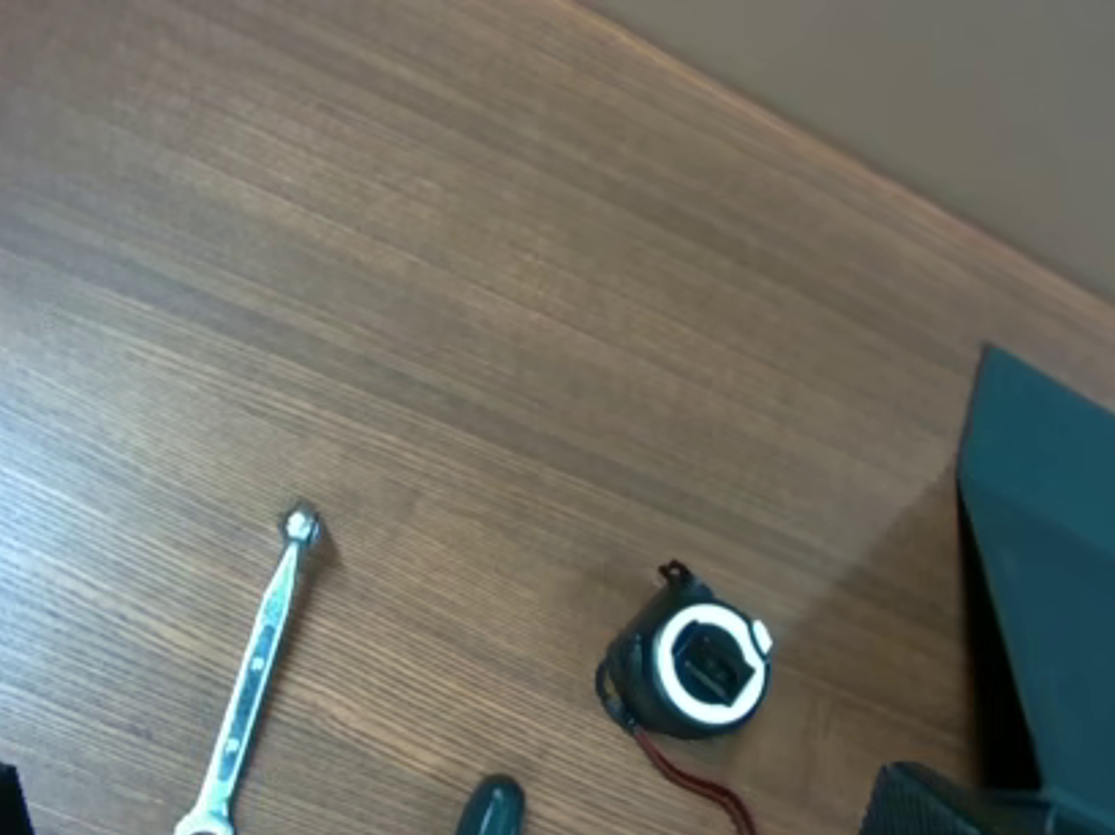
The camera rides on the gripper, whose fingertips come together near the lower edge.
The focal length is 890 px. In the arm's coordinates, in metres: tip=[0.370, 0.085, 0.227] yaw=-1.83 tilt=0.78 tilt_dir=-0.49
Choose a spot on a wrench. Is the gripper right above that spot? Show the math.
Wrench: at (208, 820)
Spot straight below the gripper: (297, 774)
Offset right in the image ≈ -0.029 m
Offset up in the image ≈ -0.016 m
Image right, in the arm's axes = (cos(yaw), sin(yaw)) = (cos(-1.83), sin(-1.83)) = (-0.256, -0.967)
Image up, in the arm's axes = (-sin(yaw), cos(yaw)) = (0.967, -0.256)
Move = offset right * image right + offset up * image up = -0.029 * (-0.256, -0.967) + (-0.016) * (0.967, -0.256) = (-0.008, 0.032) m
New position = tip + move = (0.370, 0.085) + (-0.008, 0.032) = (0.362, 0.117) m
Length of the move = sqrt((-0.008)^2 + 0.032^2) = 0.033 m
Lined up (within 0.02 m)? 0.033 >= 0.02, so no
